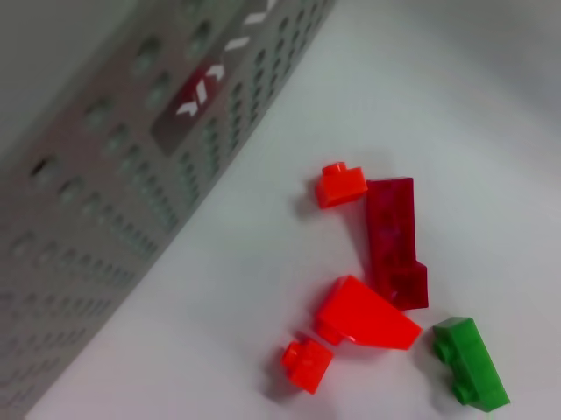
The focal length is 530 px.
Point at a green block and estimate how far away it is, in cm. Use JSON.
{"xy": [469, 362], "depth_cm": 18.0}
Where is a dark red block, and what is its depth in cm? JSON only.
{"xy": [396, 241], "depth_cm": 19.6}
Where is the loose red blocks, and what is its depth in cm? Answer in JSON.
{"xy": [364, 316], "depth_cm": 18.3}
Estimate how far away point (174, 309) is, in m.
0.191
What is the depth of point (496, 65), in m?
0.217
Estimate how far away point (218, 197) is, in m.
0.199
